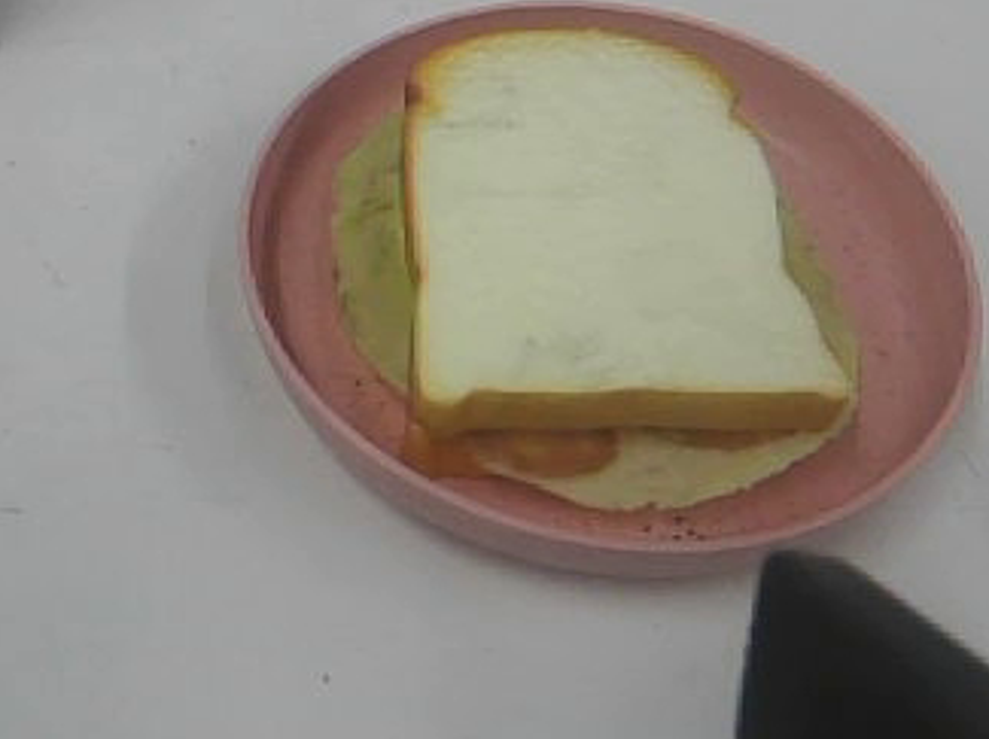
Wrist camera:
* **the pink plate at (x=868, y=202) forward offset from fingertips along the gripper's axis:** 13.3 inches
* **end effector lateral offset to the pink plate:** Right: 6.7 inches
